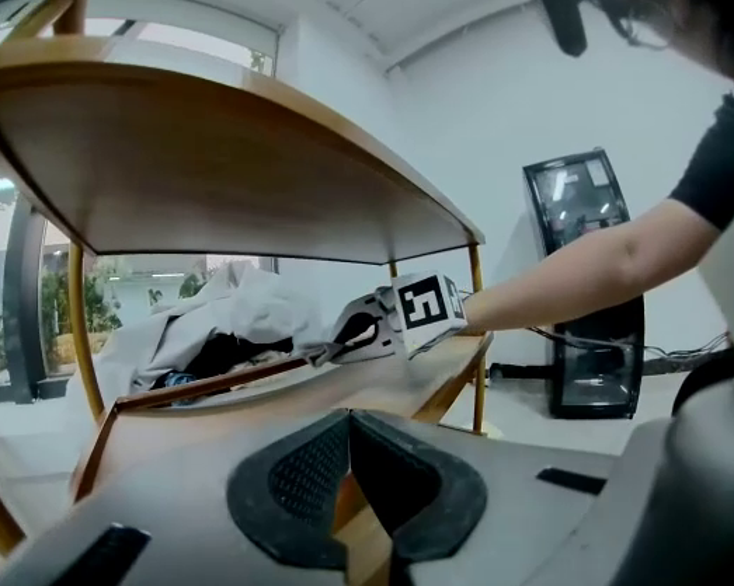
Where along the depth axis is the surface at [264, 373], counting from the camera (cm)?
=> 32.4 centimeters
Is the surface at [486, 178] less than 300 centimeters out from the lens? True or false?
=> true
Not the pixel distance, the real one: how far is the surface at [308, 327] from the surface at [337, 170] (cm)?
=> 49.5 centimeters
